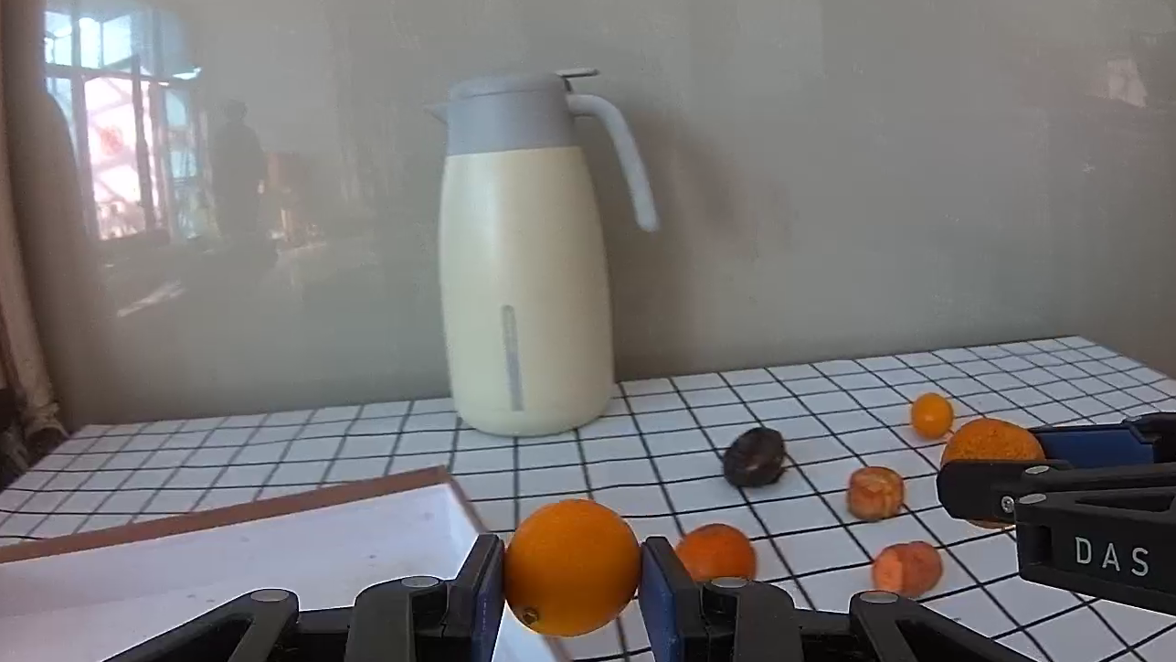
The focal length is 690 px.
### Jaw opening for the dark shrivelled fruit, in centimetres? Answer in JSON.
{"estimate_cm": 3.9}

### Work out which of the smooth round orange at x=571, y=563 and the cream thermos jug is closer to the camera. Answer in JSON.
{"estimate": "smooth round orange"}

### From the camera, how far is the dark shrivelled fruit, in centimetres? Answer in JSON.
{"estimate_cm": 41.4}

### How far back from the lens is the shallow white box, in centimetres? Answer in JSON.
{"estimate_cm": 28.1}

